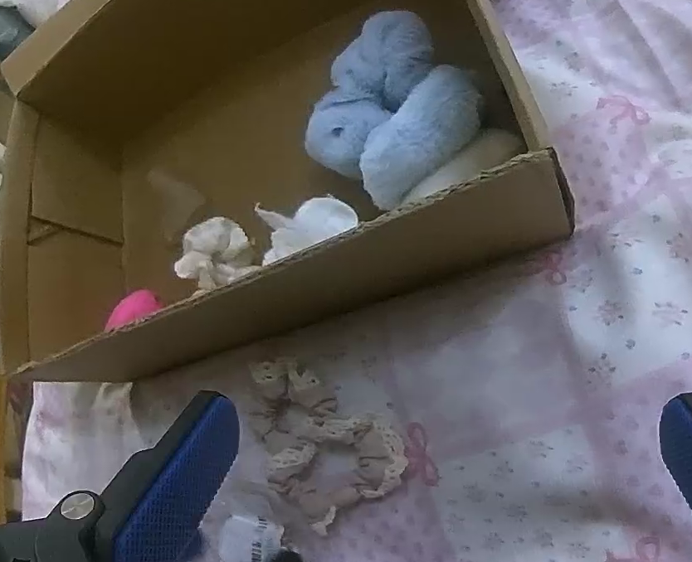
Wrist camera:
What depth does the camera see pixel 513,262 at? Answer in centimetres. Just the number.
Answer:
19.4
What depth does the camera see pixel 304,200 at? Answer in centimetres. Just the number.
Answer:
26.9
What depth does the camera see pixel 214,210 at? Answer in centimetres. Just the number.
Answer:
30.1
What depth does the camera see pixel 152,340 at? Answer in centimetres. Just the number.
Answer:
20.3
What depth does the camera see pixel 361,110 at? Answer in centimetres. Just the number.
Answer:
22.2
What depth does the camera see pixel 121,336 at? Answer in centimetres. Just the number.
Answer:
18.7
